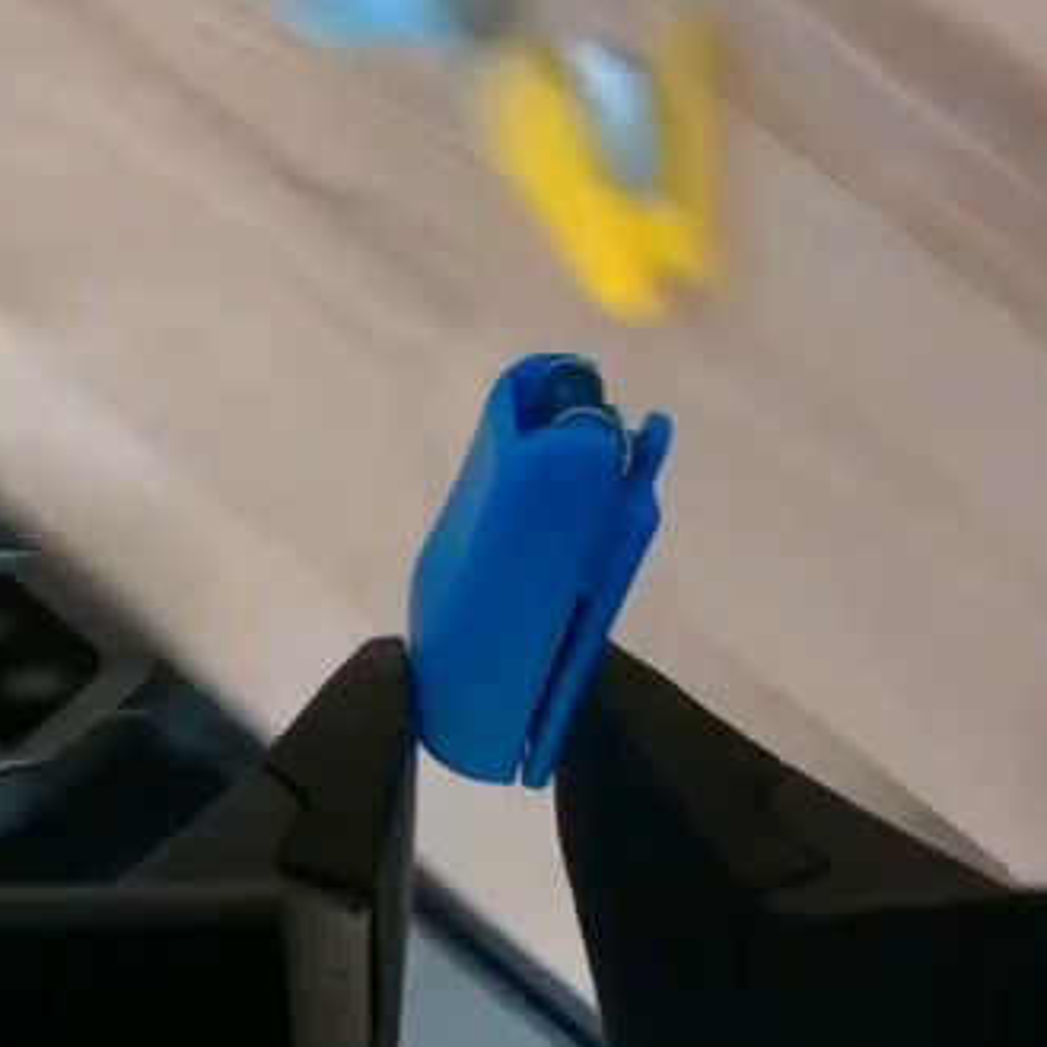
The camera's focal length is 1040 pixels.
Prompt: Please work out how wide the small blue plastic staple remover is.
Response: About 1.9 cm across.

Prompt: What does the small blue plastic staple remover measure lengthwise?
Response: Around 3.7 cm long.

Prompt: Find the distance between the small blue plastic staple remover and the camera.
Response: About 8.7 cm.

